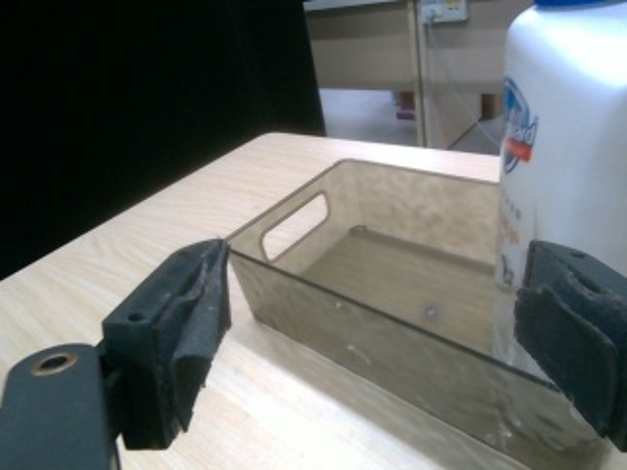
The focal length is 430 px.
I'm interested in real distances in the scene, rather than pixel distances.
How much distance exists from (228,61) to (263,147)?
92.9 centimetres

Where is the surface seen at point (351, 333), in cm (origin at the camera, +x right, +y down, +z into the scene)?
(2.3, 6.0, 25.6)

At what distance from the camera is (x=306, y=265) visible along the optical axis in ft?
1.291

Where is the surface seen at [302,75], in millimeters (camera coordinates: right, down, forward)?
(-34, -532, 1422)

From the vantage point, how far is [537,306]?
0.089 metres

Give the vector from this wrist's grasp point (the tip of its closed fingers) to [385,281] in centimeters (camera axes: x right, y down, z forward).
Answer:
(4.6, 3.2, 24.5)

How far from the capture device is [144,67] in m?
1.300

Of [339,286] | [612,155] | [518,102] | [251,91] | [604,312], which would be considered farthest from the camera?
[251,91]

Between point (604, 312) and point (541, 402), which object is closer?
point (604, 312)

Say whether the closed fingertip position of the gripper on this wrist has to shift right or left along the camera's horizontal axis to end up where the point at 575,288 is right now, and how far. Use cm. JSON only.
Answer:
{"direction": "right", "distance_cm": 3.4}

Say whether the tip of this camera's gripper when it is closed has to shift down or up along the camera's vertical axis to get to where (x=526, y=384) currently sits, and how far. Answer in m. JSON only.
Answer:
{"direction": "down", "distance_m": 0.057}

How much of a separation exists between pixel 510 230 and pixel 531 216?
0.075ft

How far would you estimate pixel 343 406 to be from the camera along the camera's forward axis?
0.886 ft

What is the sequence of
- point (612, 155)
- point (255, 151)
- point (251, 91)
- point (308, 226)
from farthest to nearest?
point (251, 91), point (255, 151), point (308, 226), point (612, 155)

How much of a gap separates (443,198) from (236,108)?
134.7 centimetres

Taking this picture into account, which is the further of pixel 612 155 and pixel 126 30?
pixel 126 30

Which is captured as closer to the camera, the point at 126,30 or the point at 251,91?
the point at 126,30

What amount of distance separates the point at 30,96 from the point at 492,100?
1.749m

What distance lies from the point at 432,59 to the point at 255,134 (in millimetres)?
712

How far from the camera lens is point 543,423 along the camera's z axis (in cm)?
18.3

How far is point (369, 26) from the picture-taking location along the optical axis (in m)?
1.633

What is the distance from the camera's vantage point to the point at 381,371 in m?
0.258

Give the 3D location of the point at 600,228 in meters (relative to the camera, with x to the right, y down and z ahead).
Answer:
(0.099, -0.002, 0.141)

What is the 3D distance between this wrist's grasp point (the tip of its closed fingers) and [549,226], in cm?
8.8

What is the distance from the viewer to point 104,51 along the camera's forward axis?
3.969 feet

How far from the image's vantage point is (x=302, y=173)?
1.883 ft

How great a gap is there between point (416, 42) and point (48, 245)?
137.6cm
